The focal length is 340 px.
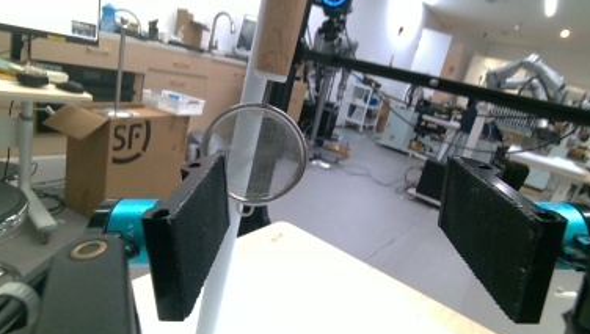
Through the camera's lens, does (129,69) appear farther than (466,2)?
No

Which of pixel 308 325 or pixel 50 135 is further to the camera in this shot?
pixel 50 135

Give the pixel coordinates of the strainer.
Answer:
(258, 154)

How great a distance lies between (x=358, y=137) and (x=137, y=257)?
5.192m

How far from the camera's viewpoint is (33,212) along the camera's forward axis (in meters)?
1.452

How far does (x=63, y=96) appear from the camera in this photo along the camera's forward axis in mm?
1248

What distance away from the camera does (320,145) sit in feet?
12.406

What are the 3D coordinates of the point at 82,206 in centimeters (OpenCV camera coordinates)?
(-103.0, 19.0, 166.9)

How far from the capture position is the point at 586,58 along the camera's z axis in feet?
14.304

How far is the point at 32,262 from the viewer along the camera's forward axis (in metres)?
1.284

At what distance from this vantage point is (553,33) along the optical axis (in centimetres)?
444.0

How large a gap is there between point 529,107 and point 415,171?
3067mm

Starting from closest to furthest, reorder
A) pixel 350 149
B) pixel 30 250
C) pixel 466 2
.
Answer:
pixel 30 250 → pixel 350 149 → pixel 466 2

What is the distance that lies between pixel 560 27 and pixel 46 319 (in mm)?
5931

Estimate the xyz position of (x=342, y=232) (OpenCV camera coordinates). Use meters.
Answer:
(0.296, 0.406, 2.102)

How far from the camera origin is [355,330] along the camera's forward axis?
0.445 m

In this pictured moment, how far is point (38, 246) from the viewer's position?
1.381 meters

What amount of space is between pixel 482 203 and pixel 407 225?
8.246ft
